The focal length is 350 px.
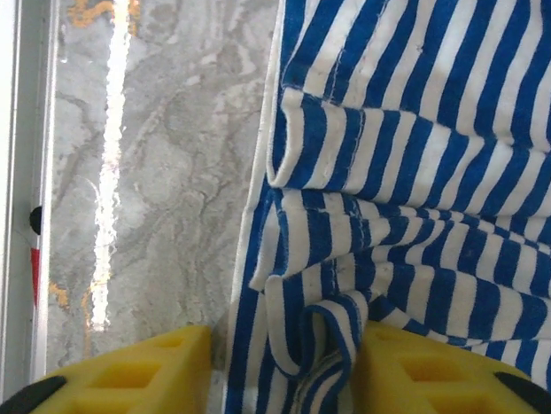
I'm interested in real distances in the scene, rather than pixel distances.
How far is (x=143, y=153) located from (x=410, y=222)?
0.220ft

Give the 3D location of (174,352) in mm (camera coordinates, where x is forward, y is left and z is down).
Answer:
(74, 22, 31)

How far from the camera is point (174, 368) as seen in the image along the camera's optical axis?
6.7cm

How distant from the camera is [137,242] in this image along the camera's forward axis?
0.289ft

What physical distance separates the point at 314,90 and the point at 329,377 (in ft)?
0.216

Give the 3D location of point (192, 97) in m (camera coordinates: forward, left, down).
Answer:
(0.085, 0.020, -0.027)

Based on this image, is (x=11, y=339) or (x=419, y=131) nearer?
(x=419, y=131)

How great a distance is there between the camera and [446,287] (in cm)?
8.5

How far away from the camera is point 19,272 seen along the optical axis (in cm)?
10.6

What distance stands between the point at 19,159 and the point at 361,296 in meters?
0.104

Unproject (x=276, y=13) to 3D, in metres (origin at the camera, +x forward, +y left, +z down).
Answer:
(0.085, 0.000, -0.048)

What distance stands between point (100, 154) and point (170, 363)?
2.04 inches

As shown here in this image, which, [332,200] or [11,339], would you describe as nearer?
[332,200]

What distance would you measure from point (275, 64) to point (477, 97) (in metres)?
0.051

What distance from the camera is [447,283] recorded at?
85 mm

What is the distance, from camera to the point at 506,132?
0.086m

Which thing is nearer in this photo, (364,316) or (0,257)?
(364,316)

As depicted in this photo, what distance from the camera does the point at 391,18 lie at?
8.0cm

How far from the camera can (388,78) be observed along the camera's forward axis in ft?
0.271

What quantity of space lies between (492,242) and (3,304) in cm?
14.0

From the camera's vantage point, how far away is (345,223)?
3.13 inches
